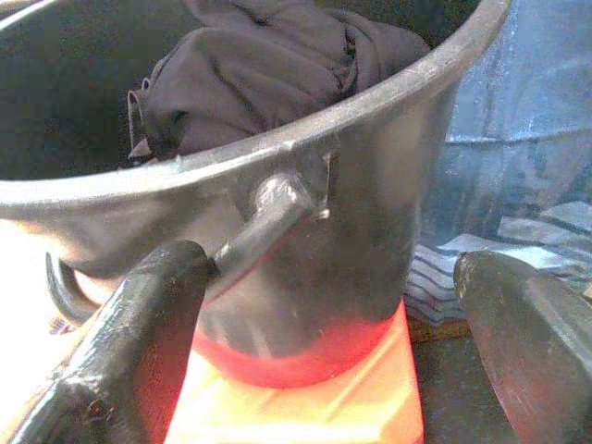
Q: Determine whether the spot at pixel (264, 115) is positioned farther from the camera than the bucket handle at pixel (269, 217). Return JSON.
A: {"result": true}
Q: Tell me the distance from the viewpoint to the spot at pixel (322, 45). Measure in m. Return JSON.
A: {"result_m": 0.24}
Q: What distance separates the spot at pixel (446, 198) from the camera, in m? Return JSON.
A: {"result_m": 0.44}
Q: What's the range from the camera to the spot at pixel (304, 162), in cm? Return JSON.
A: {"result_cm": 10}
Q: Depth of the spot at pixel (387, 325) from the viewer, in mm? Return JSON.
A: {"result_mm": 335}
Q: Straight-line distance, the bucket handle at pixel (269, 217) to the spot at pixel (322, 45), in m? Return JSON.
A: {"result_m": 0.18}
